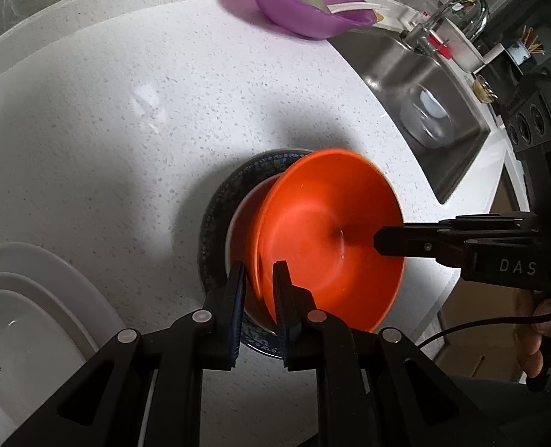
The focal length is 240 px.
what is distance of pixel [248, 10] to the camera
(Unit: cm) Approximately 26.0 centimeters
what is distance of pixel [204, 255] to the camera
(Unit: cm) Approximately 14.2 centimeters
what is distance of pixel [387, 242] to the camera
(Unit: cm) Approximately 13.2 centimeters
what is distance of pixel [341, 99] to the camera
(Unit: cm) Approximately 24.4 centimeters
